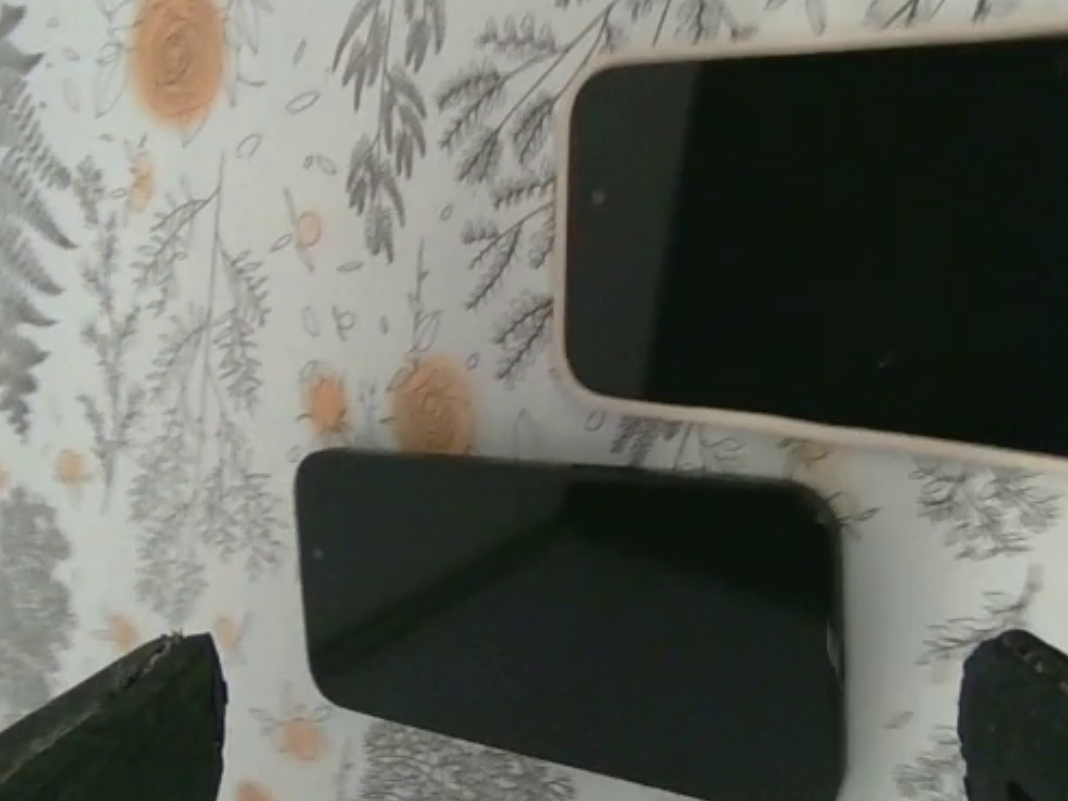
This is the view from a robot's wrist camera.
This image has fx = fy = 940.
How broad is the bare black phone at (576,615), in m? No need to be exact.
0.07 metres
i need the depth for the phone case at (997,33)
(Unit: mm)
158 millimetres
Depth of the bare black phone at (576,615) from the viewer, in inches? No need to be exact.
8 inches
